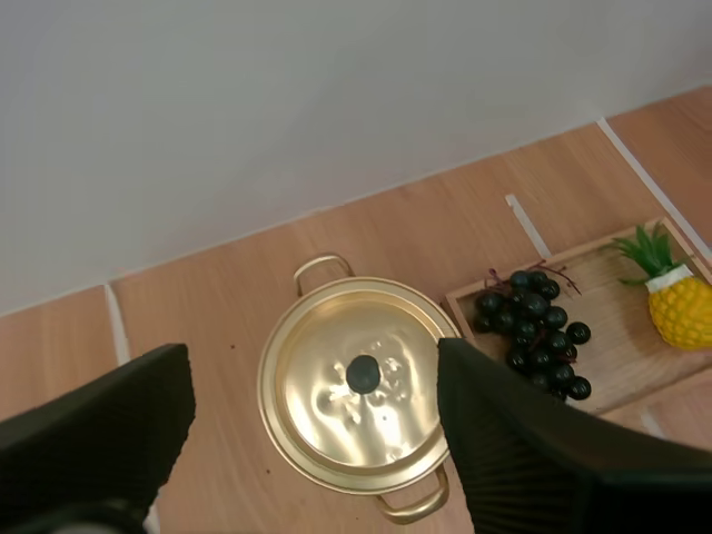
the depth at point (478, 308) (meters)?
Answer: 0.408 meters, roughly.
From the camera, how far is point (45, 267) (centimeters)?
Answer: 40.8 centimeters.
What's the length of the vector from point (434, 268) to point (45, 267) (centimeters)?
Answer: approx 38.5 centimeters
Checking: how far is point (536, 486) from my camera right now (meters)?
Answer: Close to 0.065 meters.
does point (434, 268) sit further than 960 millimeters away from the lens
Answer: Nope.
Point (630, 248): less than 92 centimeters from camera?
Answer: Yep.
